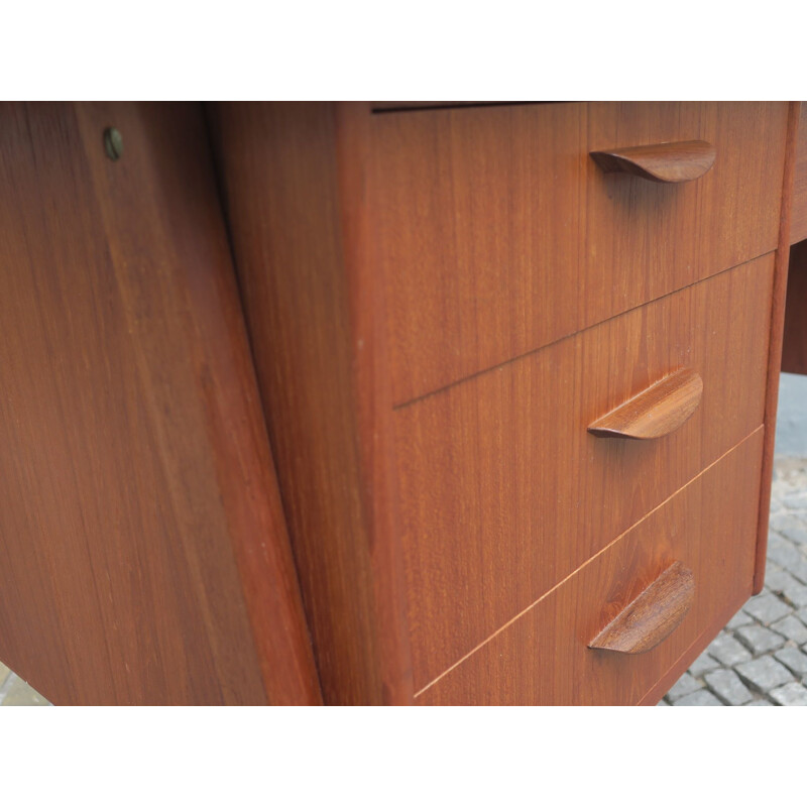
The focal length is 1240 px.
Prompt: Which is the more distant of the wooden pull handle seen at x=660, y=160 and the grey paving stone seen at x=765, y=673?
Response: the grey paving stone

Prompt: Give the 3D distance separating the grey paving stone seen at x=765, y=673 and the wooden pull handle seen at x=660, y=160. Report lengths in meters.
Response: 1.005 m

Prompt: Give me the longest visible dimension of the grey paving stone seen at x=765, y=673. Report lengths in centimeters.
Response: 8.0 cm

